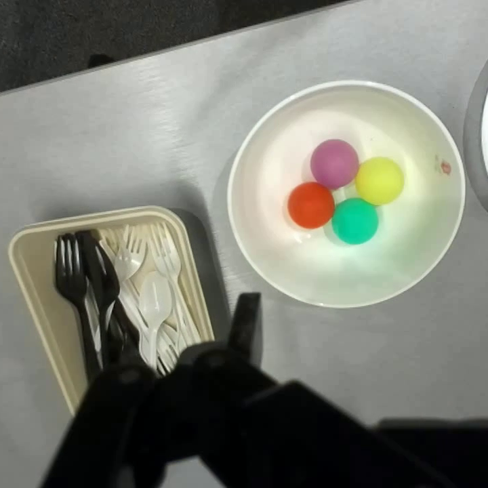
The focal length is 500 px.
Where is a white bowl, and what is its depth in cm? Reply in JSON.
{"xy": [363, 281], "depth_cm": 43.1}
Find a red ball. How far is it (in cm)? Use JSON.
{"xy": [311, 205], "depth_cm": 42.3}
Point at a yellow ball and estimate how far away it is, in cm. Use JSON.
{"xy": [380, 181], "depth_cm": 39.9}
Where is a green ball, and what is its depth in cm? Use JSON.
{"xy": [356, 221], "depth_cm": 42.3}
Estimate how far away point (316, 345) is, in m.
0.514
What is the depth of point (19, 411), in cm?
55.1
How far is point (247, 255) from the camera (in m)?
0.397
